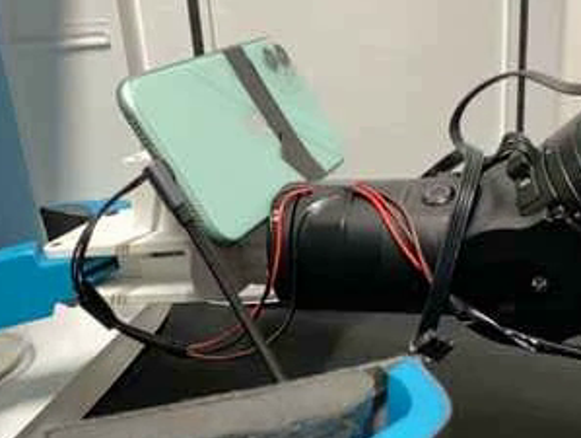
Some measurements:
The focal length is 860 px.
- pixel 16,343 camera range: 48.2 cm
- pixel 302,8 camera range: 54.6 cm
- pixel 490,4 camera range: 56.3 cm
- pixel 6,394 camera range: 44.7 cm
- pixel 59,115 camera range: 54.7 cm
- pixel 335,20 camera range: 55.1 cm
